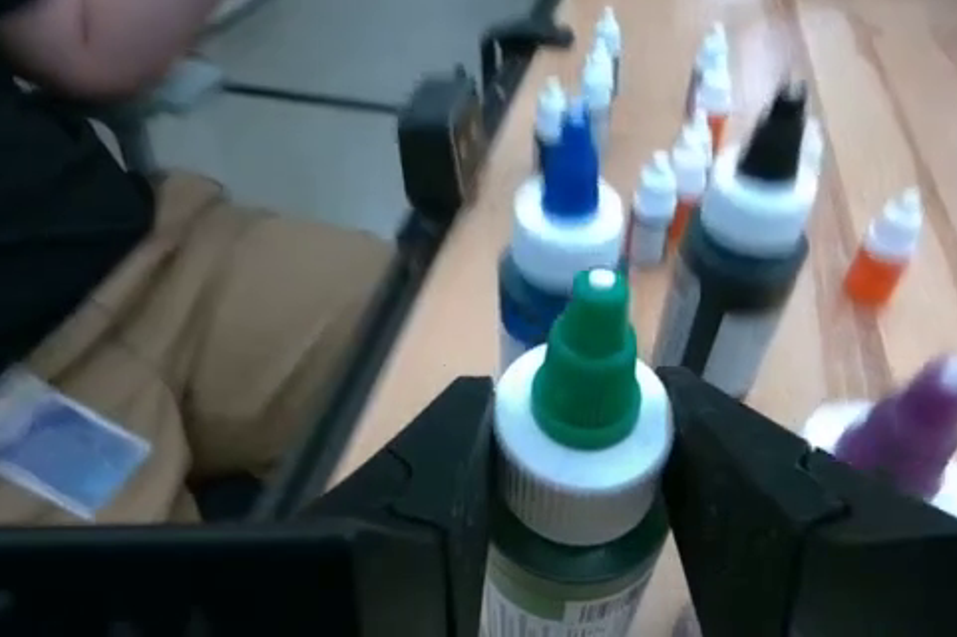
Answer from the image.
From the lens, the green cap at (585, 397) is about 8.3 centimetres away.
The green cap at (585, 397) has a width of 1.1 centimetres.
